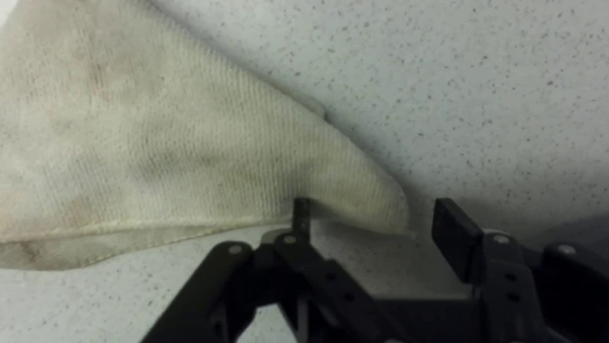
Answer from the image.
Pixel [348, 253] sits 189 millimeters from the camera.
The distance from the camera to pixel [511, 313] comes out to 80 millimeters.
The camera sees pixel [156, 308] at a depth of 198 millimeters.
The real-world distance between pixel [564, 197] and pixel [348, 253] is approximately 115 millimeters.
Of pixel [81, 177] and pixel [564, 197], the camera is farther from pixel [564, 197].
The segment joining pixel [81, 177] and pixel [156, 308] has a length of 88 millimeters.
